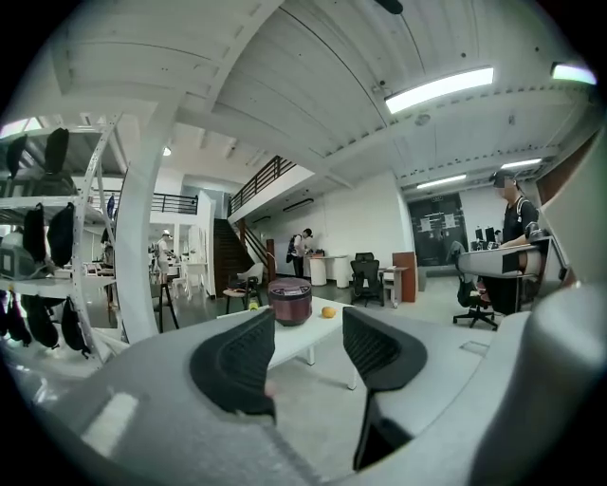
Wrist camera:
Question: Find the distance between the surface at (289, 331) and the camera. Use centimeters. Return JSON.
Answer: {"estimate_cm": 66.7}

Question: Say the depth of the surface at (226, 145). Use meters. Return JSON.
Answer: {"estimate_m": 4.329}

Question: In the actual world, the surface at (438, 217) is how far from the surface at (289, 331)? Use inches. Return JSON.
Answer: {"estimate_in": 218.6}

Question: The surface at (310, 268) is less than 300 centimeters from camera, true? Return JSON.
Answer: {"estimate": false}

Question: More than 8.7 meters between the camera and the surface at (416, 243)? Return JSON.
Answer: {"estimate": false}

